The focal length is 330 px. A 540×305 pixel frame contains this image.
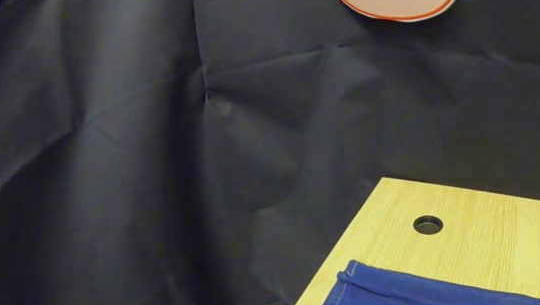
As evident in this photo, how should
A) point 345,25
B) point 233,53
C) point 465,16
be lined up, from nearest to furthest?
point 465,16 → point 345,25 → point 233,53

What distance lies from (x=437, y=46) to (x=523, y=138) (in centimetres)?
20.2

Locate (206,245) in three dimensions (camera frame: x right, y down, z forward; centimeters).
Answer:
(-16.0, 23.1, 71.6)

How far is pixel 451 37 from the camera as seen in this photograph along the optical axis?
1.155ft

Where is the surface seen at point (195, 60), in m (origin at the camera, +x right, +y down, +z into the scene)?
(-0.156, -0.201, 0.587)

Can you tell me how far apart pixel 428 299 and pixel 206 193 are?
52.4 centimetres

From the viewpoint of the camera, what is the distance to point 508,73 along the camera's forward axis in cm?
32.8

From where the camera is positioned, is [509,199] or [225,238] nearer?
[509,199]

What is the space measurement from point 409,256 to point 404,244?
26mm

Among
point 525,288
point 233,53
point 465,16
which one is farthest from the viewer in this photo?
point 233,53

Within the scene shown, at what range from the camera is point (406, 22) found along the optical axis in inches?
14.92

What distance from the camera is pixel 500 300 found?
9.46 inches

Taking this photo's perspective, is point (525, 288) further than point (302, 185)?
No

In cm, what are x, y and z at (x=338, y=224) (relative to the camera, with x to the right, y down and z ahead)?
(14.5, 17.4, 65.3)

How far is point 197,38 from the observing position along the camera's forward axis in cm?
58.2

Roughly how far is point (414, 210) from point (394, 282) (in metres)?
0.167

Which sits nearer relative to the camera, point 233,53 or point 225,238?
point 233,53

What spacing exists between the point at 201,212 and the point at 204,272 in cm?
16.8

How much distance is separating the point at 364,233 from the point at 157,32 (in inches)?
22.04

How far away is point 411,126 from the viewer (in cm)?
46.9

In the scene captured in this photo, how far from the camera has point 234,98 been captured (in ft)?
1.993

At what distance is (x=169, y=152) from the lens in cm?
64.0

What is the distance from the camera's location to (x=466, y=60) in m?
0.357
